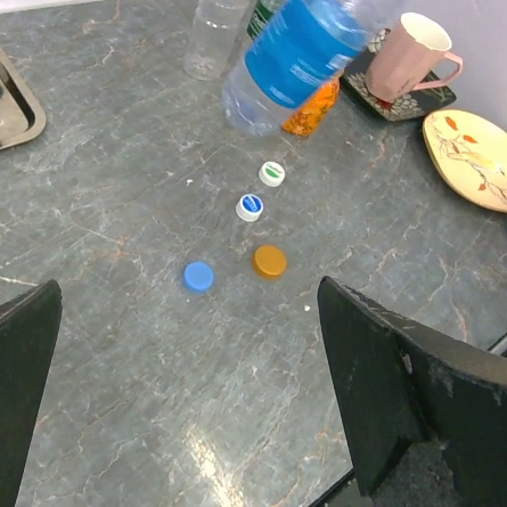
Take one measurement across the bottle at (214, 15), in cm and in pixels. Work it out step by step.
True size ≈ 5.7 cm
Edges: (196, 11), (239, 22)
Size in the image = √((239 - 196)² + (22 - 11)²) = 44 px
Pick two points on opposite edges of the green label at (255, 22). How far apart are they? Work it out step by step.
True size ≈ 4.8 cm
Edges: (248, 34), (266, 6)
Size in the image = √((266 - 248)² + (34 - 6)²) = 33 px
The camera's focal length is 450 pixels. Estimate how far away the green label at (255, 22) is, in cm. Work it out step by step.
Depth = focal length · true size / size in the image = 450 · 4.8 / 33 = 65.5 cm
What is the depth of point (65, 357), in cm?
40.9
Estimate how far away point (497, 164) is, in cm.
70.4
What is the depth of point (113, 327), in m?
0.433
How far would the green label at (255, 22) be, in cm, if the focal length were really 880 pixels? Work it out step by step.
Depth = focal length · true size / size in the image = 880 · 4.8 / 33 = 128.0 cm
